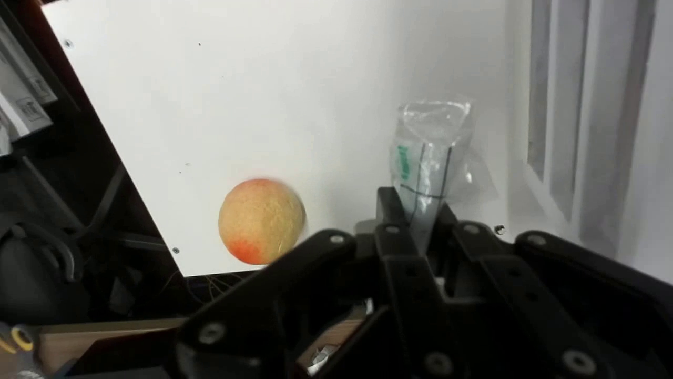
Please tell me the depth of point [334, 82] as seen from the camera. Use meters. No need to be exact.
About 0.31 meters

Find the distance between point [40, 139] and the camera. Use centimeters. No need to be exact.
About 70 centimeters

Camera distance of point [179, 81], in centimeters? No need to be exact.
About 33 centimeters

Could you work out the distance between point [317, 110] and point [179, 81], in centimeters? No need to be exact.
About 12 centimeters

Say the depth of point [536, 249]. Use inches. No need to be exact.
About 5 inches

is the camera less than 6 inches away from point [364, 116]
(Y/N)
N

